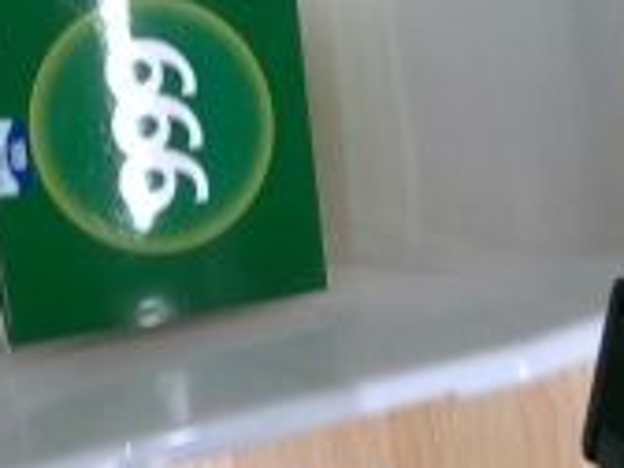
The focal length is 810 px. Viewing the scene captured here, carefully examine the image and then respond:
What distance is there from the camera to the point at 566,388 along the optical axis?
329mm

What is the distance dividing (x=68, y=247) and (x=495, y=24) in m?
0.198

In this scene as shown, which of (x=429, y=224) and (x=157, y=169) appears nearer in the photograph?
(x=157, y=169)

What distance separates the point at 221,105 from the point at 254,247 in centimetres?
3.1

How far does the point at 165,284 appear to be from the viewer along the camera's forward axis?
17.0 cm

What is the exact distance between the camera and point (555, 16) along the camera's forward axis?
1.037ft

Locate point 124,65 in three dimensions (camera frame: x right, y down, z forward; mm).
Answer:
(-39, -35, 164)

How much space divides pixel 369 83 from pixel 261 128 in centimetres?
11.4

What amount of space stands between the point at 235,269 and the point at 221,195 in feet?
0.054

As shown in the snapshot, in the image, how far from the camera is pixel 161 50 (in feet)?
0.547

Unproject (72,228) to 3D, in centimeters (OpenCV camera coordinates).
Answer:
(-4.9, -0.1, 16.1)

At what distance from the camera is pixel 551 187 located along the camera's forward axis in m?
0.320

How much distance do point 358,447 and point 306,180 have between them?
5.46 inches

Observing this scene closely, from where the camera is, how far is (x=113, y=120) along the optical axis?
163 mm

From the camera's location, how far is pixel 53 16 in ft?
0.516

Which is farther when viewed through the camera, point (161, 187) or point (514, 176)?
point (514, 176)

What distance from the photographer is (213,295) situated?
0.574ft

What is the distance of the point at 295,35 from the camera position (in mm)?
180

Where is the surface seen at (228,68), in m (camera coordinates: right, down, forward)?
(-0.018, -0.035, 0.173)

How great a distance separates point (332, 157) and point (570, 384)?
0.434 ft
